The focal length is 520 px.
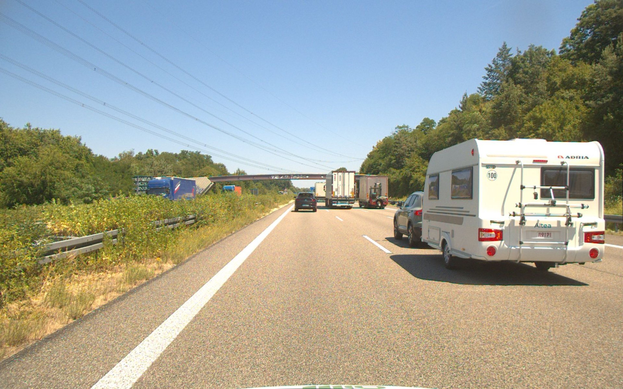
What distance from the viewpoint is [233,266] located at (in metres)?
11.2

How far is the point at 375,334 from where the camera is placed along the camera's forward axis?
5.82 meters

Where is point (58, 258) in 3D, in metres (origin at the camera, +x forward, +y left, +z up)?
(8.26, 4.07, -1.01)

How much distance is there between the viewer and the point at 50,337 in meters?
5.60

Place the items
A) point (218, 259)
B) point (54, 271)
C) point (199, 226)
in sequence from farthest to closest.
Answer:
point (199, 226) > point (218, 259) > point (54, 271)

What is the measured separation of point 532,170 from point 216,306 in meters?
5.11

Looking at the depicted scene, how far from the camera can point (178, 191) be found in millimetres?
66598

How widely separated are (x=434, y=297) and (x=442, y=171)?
4.52 m

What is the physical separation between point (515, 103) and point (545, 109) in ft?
68.0

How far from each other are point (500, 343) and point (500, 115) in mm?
58827

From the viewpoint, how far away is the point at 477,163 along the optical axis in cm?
937

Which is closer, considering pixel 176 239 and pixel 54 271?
pixel 54 271

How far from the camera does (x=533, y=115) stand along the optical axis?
128ft

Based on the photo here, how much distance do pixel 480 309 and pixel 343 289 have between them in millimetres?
2282

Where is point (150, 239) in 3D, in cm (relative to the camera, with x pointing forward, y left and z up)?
(1269, 402, -111)

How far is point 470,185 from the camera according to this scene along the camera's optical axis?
9890 mm

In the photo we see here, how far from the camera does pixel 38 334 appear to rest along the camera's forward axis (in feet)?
18.1

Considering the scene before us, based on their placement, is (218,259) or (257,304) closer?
(257,304)

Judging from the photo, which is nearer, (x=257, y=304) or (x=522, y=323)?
(x=522, y=323)

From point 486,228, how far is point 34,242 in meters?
7.04

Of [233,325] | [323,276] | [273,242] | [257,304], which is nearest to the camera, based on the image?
[233,325]

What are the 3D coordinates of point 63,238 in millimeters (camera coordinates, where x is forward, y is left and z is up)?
(9788, 4728, -832)

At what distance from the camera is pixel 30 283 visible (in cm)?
694
